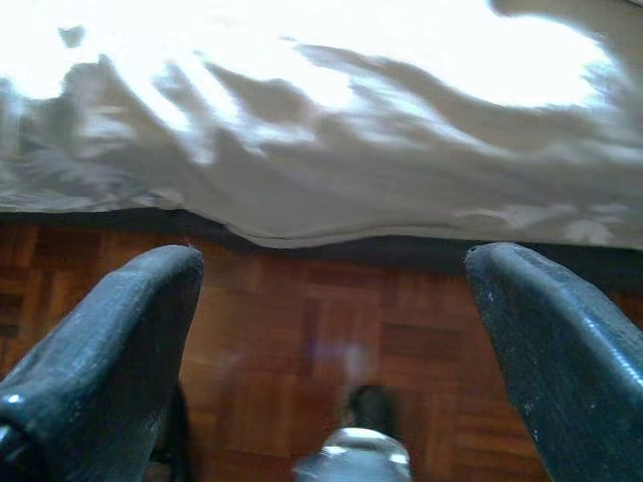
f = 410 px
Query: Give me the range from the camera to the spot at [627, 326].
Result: roughly 62 mm
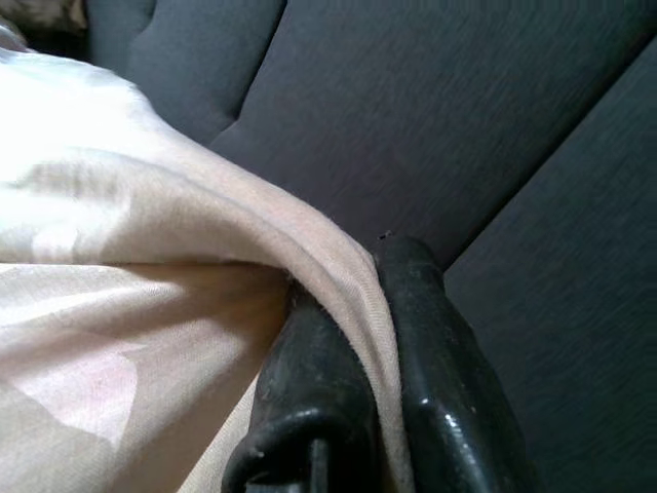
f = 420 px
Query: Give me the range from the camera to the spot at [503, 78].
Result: roughly 254 mm
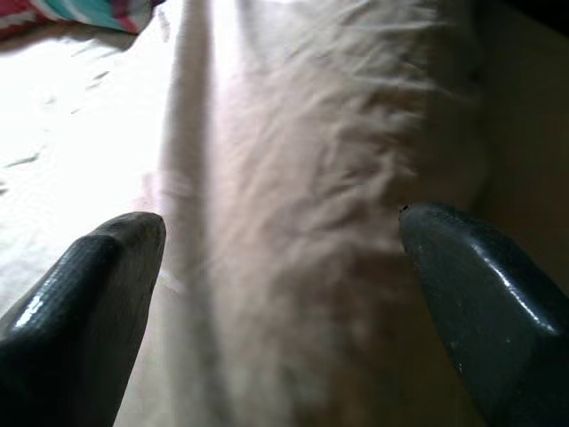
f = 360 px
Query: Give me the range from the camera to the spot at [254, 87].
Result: roughly 218 mm
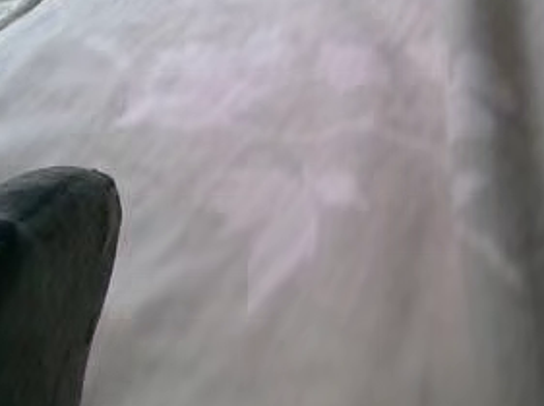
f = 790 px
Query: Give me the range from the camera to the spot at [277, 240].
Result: roughly 191 mm
